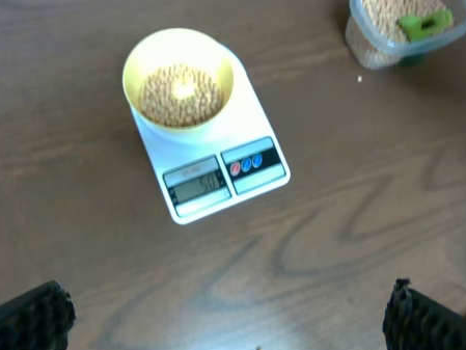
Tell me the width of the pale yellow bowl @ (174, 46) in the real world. Best guess: 11.9 centimetres.
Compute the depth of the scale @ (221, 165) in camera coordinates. The depth is 40.3 centimetres.
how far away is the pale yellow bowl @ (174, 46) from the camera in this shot 38.0 centimetres, roughly.
